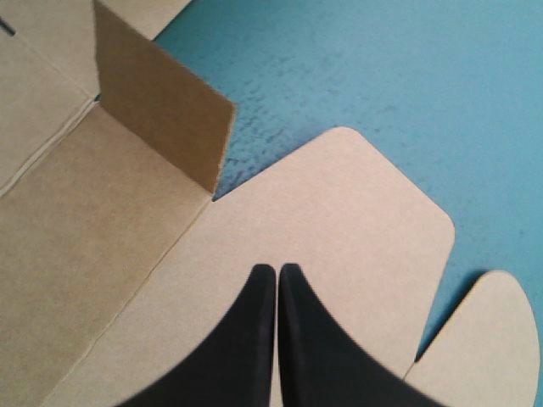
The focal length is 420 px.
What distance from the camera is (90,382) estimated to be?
0.809 feet

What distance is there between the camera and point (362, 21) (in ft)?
1.058

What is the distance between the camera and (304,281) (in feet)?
0.345

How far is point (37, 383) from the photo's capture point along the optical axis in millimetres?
241

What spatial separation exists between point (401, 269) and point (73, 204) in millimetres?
226

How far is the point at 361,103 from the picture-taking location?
314 millimetres

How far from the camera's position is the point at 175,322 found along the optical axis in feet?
0.869

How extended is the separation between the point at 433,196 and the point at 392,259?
0.191 ft

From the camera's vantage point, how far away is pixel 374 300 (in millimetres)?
298

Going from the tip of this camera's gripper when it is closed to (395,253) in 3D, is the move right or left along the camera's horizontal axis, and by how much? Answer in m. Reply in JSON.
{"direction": "right", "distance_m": 0.090}

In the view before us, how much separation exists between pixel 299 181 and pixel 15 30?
20.2 centimetres

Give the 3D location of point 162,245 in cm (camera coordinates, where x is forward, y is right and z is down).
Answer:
(26.8, -6.9, 3.9)

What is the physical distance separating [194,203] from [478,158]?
22.2 centimetres

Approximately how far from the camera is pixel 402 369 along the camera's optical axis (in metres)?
0.296

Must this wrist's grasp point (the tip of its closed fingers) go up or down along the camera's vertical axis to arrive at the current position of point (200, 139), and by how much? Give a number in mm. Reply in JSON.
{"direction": "up", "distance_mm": 56}

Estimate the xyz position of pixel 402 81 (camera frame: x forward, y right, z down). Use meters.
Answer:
(0.324, 0.102, -0.079)

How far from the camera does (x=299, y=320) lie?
8.7 cm

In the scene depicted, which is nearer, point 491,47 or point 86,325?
point 86,325

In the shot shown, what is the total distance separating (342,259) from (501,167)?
0.500ft

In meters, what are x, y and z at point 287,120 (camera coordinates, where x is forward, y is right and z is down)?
(0.300, 0.012, -0.045)

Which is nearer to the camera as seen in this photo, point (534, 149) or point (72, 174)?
point (72, 174)

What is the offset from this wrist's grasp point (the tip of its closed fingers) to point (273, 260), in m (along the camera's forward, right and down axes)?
(0.163, 0.001, 0.020)

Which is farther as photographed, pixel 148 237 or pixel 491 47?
pixel 491 47

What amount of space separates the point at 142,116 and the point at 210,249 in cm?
9.5

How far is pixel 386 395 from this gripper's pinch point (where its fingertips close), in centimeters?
6.3
